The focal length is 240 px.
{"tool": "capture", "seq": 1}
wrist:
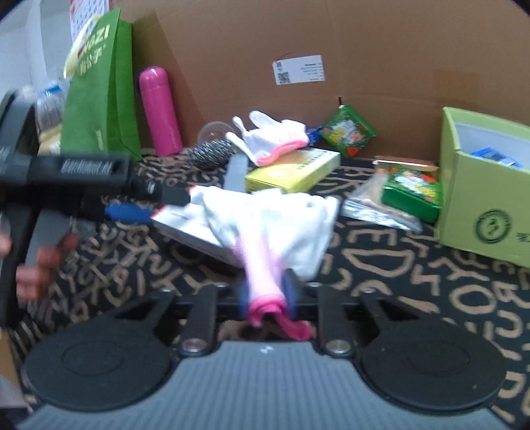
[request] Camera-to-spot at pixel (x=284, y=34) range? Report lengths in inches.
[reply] 11.5 inches
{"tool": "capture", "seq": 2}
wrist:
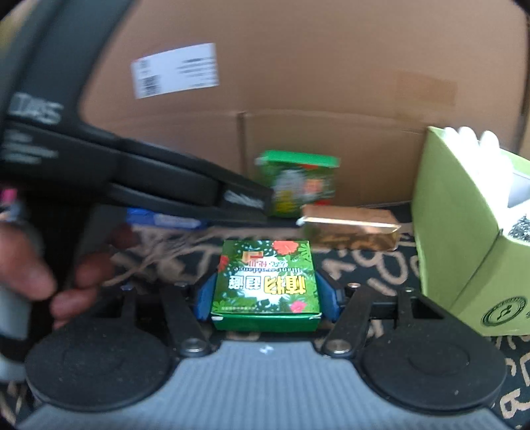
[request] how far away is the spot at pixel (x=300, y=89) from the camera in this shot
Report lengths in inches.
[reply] 7.3 inches
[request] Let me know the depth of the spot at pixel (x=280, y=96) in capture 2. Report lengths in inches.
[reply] 7.5 inches
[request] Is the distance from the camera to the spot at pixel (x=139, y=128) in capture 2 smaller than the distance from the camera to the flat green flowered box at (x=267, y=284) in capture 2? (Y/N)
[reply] N
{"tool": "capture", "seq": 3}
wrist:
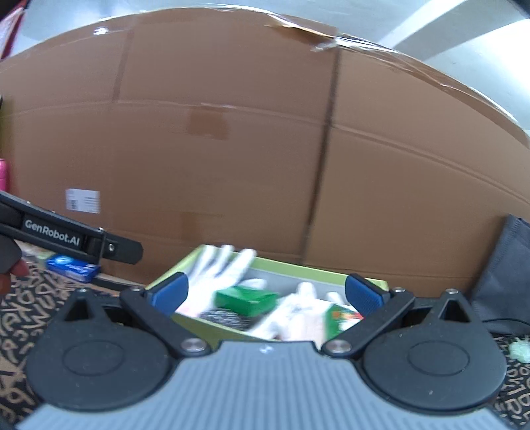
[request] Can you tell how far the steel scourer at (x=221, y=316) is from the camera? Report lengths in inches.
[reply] 10.2 inches
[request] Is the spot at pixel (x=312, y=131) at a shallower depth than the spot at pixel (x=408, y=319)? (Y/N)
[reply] N
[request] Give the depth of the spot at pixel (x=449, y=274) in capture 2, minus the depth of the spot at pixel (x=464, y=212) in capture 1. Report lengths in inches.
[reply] -1.3 inches
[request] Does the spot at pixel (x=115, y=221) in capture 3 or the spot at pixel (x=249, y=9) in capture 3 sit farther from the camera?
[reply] the spot at pixel (x=115, y=221) in capture 3
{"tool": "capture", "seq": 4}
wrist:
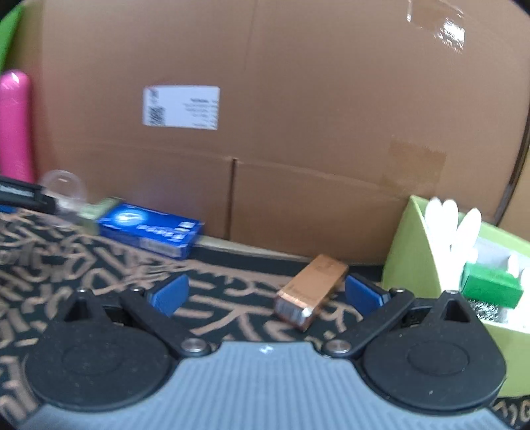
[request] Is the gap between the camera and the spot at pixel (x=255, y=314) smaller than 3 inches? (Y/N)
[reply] N
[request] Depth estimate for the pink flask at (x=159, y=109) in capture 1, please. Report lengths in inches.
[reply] 17.3 inches
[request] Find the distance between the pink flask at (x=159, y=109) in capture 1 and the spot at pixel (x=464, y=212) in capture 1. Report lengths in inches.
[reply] 20.4 inches
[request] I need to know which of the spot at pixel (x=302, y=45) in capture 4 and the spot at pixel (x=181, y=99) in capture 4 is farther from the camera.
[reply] the spot at pixel (x=181, y=99) in capture 4
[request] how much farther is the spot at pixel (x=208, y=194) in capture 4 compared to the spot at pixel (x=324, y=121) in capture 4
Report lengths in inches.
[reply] 1.5 inches
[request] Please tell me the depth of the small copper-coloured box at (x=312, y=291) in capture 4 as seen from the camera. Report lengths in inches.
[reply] 7.8 inches
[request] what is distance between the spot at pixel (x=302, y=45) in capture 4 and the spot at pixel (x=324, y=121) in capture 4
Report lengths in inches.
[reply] 2.5 inches
